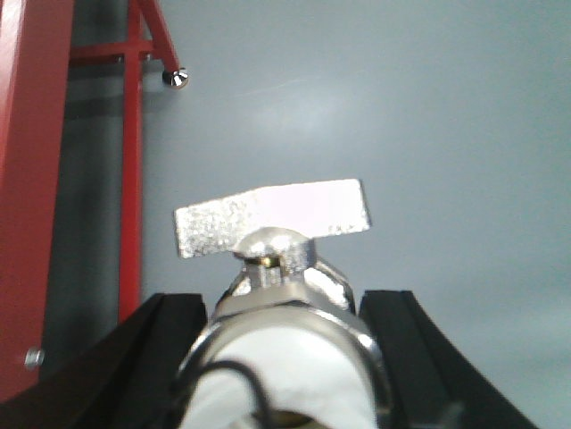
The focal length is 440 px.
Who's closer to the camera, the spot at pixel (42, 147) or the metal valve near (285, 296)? The metal valve near (285, 296).
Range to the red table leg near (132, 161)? 115 cm.
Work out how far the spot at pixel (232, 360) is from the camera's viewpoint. 11 cm.
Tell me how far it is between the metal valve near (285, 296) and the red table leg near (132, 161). 108 cm.
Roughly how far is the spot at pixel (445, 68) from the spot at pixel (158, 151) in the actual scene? 90 cm.
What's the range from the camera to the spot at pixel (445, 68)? 135 cm.
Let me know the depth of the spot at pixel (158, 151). 130 cm.
